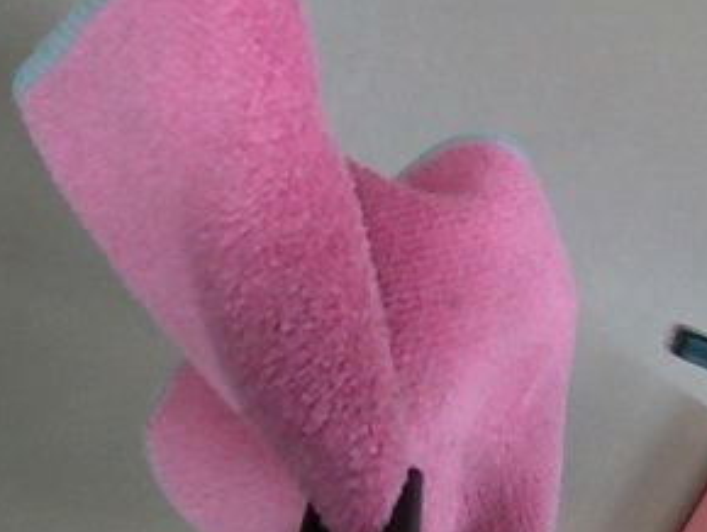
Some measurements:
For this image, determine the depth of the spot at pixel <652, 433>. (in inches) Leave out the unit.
34.4

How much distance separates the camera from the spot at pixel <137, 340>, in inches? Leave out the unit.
22.7

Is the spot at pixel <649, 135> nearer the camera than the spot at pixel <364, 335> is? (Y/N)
N

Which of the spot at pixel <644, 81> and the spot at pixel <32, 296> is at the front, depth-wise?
spot at pixel <32, 296>

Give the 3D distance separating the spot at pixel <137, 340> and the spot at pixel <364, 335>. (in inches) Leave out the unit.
17.8

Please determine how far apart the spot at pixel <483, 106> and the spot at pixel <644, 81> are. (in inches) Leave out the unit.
6.1

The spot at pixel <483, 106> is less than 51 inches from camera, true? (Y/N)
Y

